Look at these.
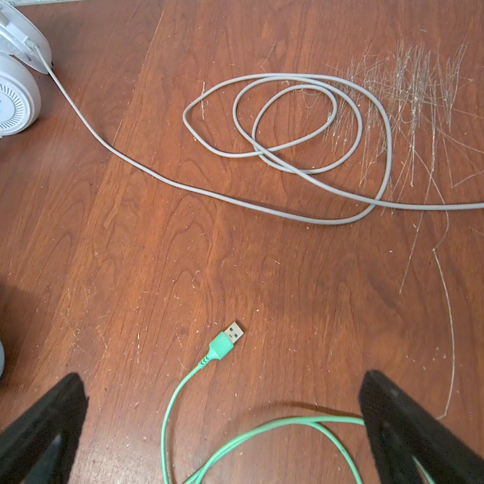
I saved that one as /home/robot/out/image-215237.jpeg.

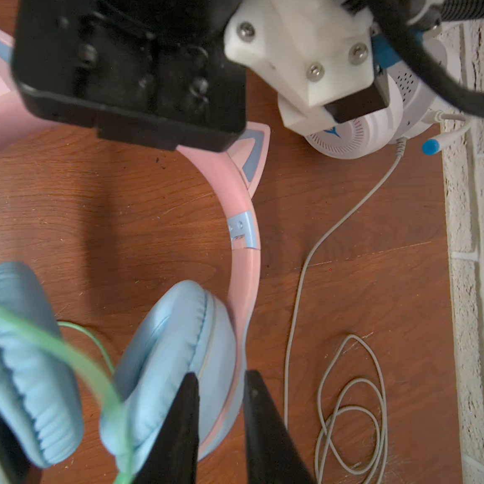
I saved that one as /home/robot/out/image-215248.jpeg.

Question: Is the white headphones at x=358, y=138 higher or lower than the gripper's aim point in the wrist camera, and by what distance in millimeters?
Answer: Up by 39 millimetres

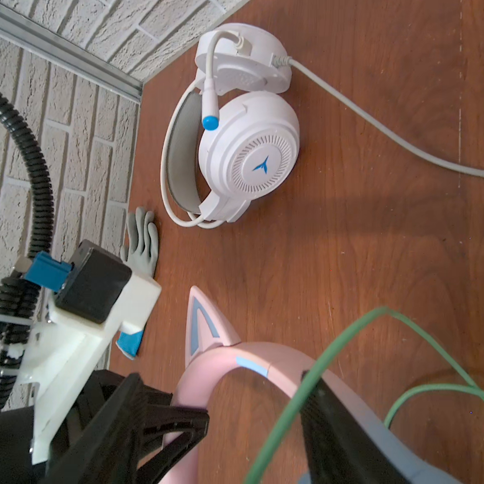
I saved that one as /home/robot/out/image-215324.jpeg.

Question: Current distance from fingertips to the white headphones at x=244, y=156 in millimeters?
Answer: Approximately 181 millimetres

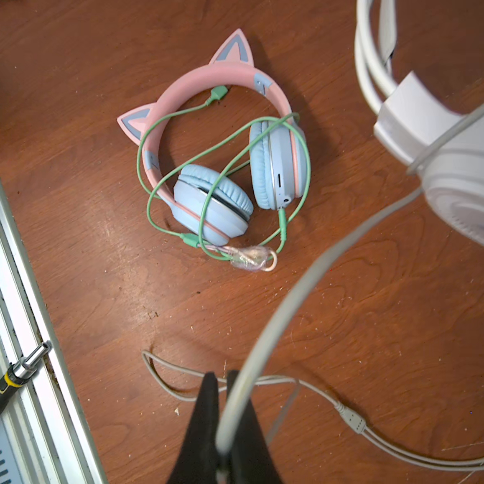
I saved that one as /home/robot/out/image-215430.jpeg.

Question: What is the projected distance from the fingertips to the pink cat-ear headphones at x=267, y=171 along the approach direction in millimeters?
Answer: Approximately 189 millimetres

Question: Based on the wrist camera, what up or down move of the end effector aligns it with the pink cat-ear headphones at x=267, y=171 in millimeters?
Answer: Up by 14 millimetres

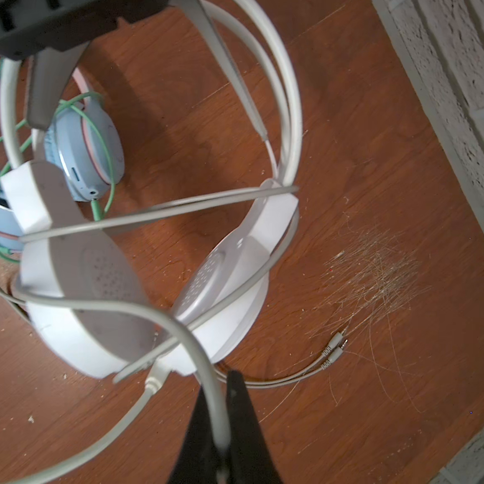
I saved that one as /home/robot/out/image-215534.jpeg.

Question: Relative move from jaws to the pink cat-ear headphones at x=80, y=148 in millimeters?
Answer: Left by 114 millimetres; up by 37 millimetres; forward by 176 millimetres

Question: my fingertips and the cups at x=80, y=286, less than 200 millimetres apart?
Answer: Yes

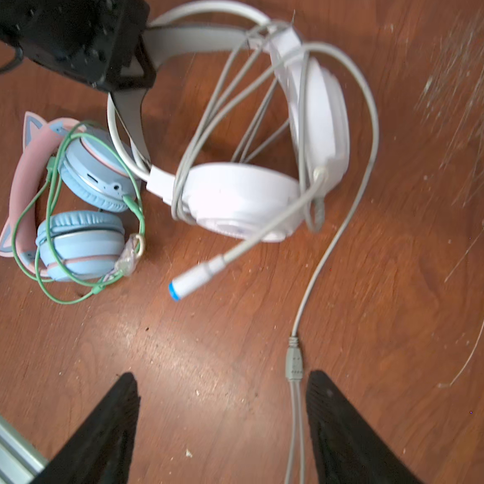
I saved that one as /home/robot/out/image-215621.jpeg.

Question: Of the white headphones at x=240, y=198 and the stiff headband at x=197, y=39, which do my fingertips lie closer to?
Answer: The white headphones

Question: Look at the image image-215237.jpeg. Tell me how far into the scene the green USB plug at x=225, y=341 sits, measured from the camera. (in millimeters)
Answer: Approximately 232 millimetres

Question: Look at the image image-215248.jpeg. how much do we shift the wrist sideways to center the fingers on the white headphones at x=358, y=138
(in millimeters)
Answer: Right by 130 millimetres

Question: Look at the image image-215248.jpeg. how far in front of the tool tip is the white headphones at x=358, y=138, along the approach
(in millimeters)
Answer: Approximately 205 millimetres

